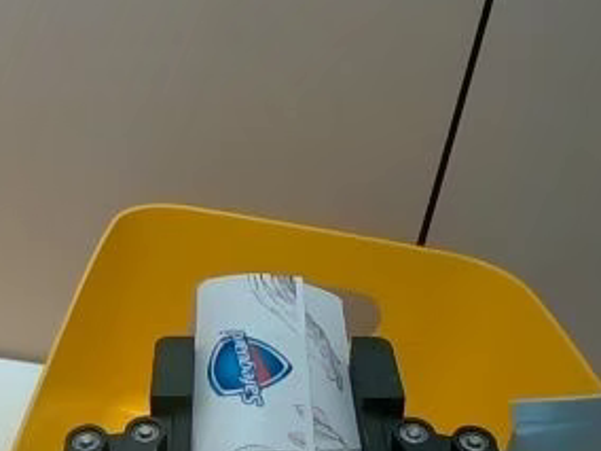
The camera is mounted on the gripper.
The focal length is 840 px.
Prompt: Does the gap between the lens and the point at (555, 104) exceed 60 cm? (Y/N)
Response: N

Prompt: Does the gap between the lens and the point at (178, 195) exceed 21 cm? (Y/N)
Response: Y

Prompt: Does the gap between the lens and the point at (9, 318) exceed 20 cm? (Y/N)
Response: Y

